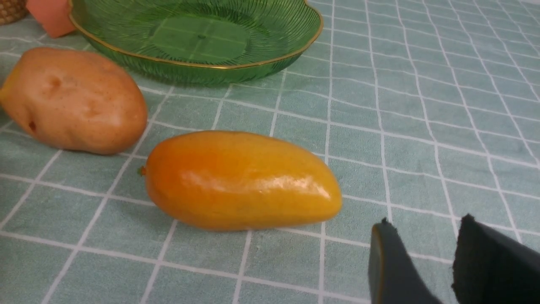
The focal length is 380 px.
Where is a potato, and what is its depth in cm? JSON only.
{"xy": [74, 99], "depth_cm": 23.9}
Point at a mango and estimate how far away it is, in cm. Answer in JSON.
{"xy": [240, 179], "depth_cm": 20.9}
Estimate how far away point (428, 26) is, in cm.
52.4
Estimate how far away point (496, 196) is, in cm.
30.3
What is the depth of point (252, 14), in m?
0.464
